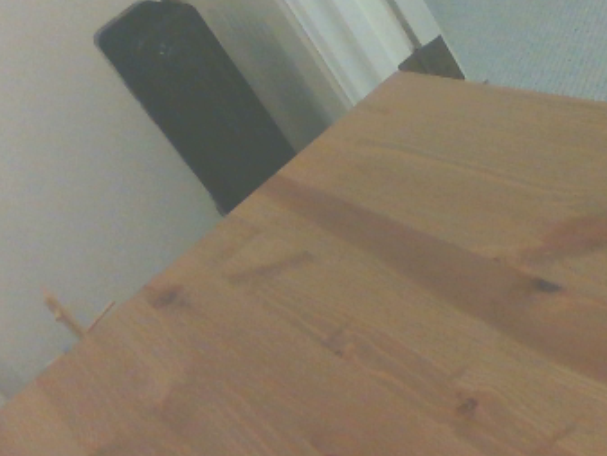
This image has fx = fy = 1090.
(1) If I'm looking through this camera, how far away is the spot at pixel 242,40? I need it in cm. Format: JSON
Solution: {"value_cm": 226.9}
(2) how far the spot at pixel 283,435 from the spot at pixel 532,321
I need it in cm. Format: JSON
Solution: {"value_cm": 14.4}
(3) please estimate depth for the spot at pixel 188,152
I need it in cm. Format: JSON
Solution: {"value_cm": 217.0}
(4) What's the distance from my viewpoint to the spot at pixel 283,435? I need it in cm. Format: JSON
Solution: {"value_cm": 57.1}
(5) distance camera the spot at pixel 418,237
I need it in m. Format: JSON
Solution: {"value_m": 0.647}
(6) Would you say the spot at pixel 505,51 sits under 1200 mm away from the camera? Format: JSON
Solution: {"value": false}
